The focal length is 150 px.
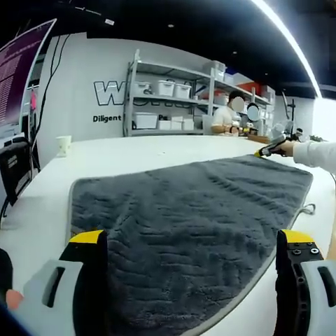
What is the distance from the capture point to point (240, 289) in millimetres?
88

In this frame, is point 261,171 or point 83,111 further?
point 83,111

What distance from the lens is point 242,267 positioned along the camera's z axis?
0.113 metres

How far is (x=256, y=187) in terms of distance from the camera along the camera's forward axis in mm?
295

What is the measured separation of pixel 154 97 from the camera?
2.086m

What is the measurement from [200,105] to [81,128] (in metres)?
2.566

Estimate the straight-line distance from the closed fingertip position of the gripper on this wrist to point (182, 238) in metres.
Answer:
0.052

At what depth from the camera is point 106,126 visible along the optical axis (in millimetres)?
2489

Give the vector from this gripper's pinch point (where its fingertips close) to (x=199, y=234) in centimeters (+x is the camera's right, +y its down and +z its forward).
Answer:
(2.2, 3.3, 4.5)

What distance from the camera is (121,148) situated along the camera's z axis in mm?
696

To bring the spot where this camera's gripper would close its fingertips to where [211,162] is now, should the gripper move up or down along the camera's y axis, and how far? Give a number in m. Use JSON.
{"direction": "up", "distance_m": 0.067}

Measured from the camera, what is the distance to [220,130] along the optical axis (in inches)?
68.26

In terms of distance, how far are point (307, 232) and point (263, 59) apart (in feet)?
13.667

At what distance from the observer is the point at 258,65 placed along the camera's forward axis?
2.810 metres

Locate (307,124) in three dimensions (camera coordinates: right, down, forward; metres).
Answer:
(5.657, -1.859, 3.847)

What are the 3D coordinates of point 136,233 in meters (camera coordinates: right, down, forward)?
(-0.041, 0.080, 0.168)

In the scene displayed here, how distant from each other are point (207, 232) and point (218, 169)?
10.39 inches

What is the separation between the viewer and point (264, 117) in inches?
141.92

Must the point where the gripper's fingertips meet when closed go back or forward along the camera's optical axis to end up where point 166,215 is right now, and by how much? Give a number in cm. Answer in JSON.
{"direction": "forward", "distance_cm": 8.3}

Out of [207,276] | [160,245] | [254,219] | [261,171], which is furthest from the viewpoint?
[261,171]

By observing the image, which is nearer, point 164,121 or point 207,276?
point 207,276

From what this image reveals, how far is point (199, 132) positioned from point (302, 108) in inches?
216.07

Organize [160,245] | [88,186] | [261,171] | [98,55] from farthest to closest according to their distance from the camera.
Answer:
1. [98,55]
2. [261,171]
3. [88,186]
4. [160,245]

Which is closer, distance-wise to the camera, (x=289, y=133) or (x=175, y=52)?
(x=289, y=133)

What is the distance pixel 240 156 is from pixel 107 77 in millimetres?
2680

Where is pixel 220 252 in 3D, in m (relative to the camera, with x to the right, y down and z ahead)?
(0.055, 0.095, 0.137)

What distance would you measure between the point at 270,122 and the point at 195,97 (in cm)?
302.9
